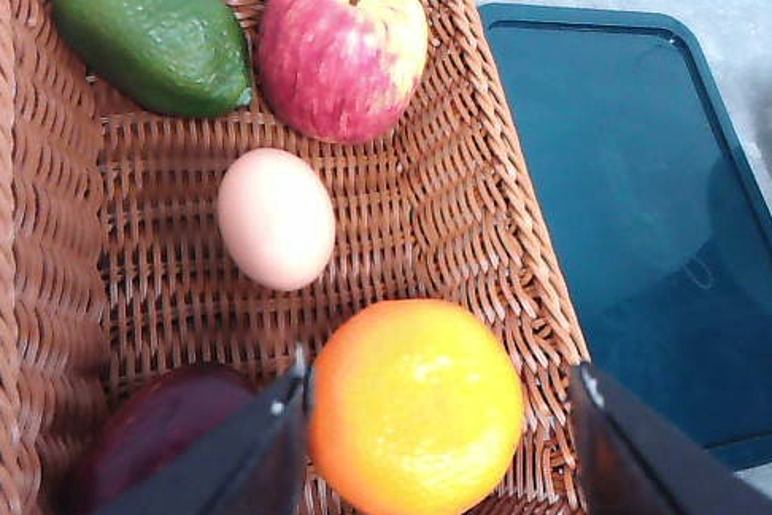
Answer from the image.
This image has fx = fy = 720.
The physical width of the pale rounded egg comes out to 4.3 centimeters.
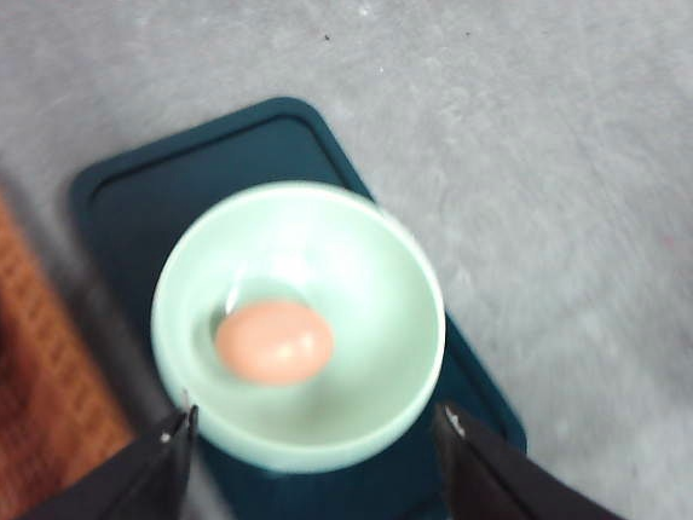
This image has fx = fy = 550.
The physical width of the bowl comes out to 13.8 centimeters.
